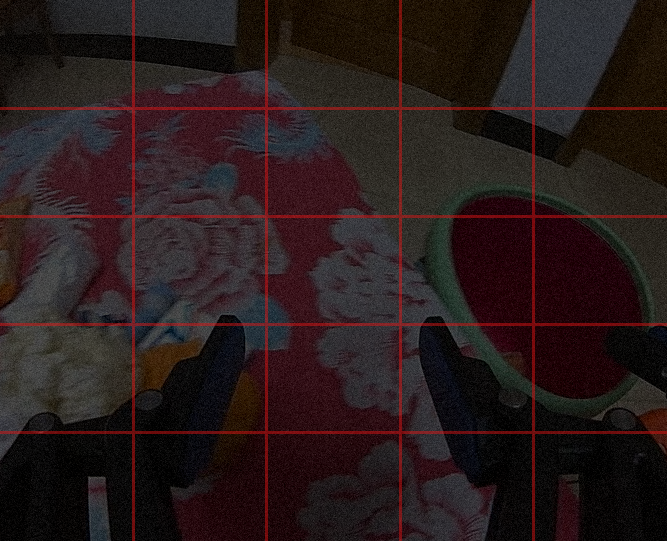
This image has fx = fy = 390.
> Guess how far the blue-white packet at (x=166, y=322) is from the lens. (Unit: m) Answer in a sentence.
From the lens, the blue-white packet at (x=166, y=322) is about 0.197 meters away.
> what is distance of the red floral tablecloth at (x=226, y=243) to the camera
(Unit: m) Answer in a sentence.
The red floral tablecloth at (x=226, y=243) has a depth from the camera of 0.257 meters.
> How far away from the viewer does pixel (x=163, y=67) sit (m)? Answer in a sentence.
The camera sees pixel (x=163, y=67) at a depth of 1.357 meters.
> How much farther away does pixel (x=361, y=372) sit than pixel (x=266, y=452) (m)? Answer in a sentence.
From the camera, pixel (x=361, y=372) is more distant than pixel (x=266, y=452) by 0.033 meters.
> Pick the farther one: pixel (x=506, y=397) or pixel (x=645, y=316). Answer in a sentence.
Given pixel (x=506, y=397) and pixel (x=645, y=316), the farther one from the lens is pixel (x=645, y=316).
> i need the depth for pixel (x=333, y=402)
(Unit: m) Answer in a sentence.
Pixel (x=333, y=402) lies at roughly 0.208 meters from the camera.
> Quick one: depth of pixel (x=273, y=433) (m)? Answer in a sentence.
Looking through the camera, pixel (x=273, y=433) is about 0.193 meters away.
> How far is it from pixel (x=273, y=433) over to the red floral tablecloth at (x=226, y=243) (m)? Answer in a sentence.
The direct distance between pixel (x=273, y=433) and the red floral tablecloth at (x=226, y=243) works out to 0.130 meters.
